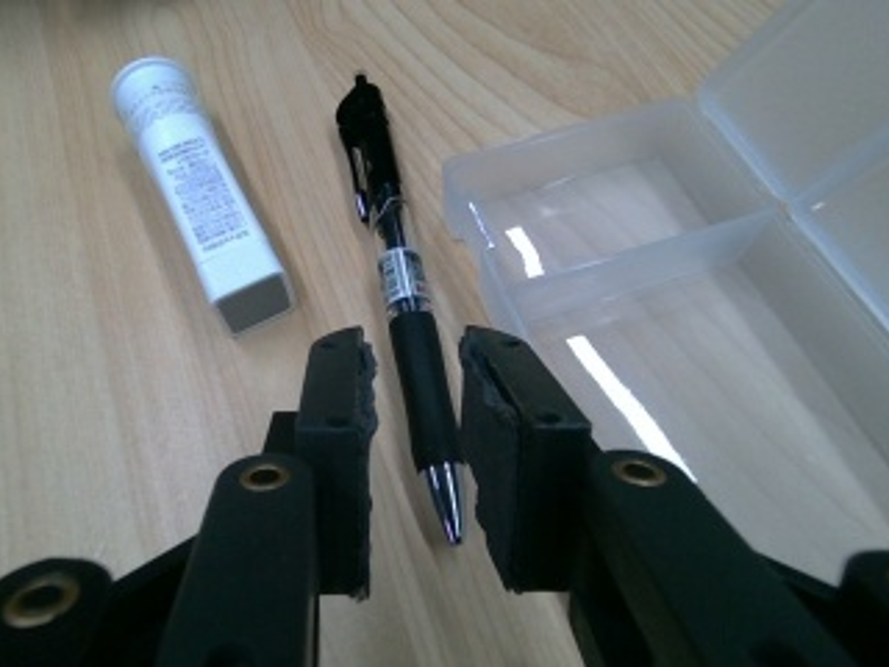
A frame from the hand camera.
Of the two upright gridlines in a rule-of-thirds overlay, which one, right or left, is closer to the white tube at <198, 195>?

Left.

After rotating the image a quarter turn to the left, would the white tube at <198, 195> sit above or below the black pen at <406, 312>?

Below.

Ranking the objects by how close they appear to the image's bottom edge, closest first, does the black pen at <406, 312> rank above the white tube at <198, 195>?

Yes.

